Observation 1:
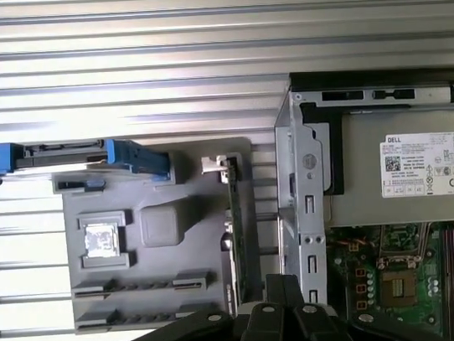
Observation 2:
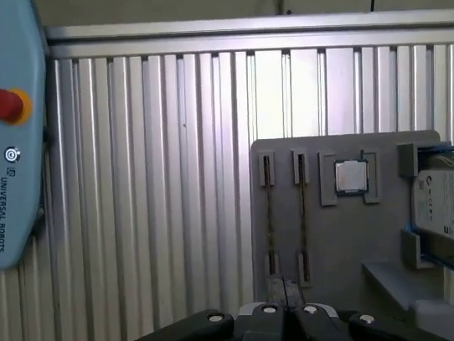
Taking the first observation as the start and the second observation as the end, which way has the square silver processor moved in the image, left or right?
Right
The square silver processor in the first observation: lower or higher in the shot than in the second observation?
Lower
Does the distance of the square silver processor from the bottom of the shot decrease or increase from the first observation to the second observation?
Increase
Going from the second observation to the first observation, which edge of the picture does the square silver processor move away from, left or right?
Right
